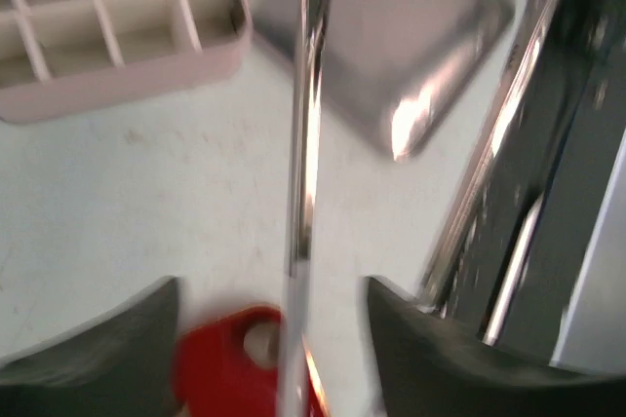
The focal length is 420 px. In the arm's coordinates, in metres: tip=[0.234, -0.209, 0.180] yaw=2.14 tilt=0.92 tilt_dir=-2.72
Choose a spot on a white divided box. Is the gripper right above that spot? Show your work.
White divided box: at (19, 58)
Where the gripper would land: (230, 263)
Error right in the image ≈ -0.142 m
Error up in the image ≈ 0.137 m
Image right, in the arm's axes = (cos(yaw), sin(yaw)) = (cos(2.14), sin(2.14)) = (-0.539, 0.842)
Image up, in the arm's axes = (-sin(yaw), cos(yaw)) = (-0.842, -0.539)
Move = error right × image right + error up × image up = -0.142 × (-0.539, 0.842) + 0.137 × (-0.842, -0.539) = (-0.039, -0.193) m
New position = tip + move = (0.234, -0.209) + (-0.039, -0.193) = (0.195, -0.402) m
Distance to move = √((-0.039)² + (-0.193)²) = 0.197 m
Lined up (within 0.02 m)? 0.197 ≥ 0.02, so no
